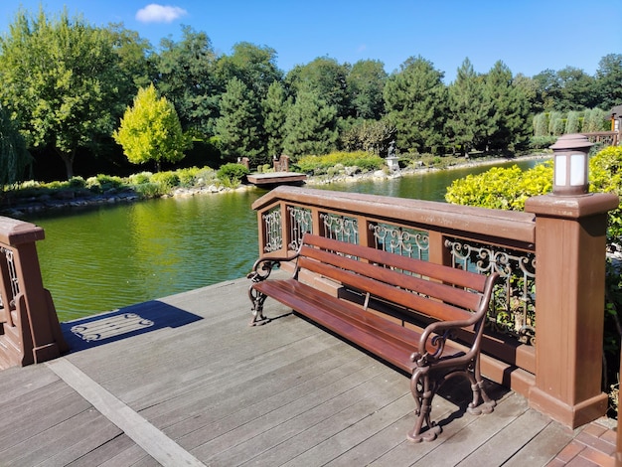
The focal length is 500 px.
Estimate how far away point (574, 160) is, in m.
2.514
